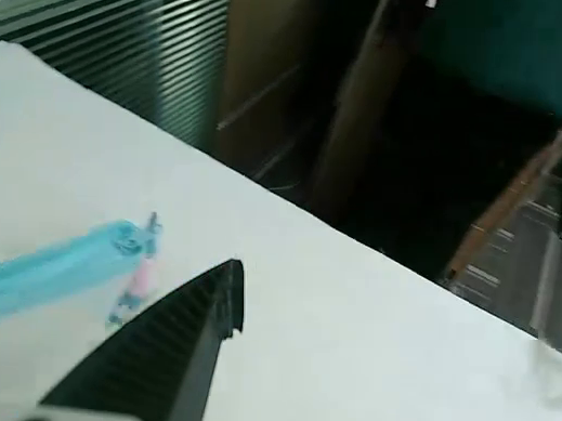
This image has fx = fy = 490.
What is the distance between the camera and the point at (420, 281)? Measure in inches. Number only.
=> 21.3
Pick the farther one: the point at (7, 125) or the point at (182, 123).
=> point at (182, 123)
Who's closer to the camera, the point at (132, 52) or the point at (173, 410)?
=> point at (173, 410)
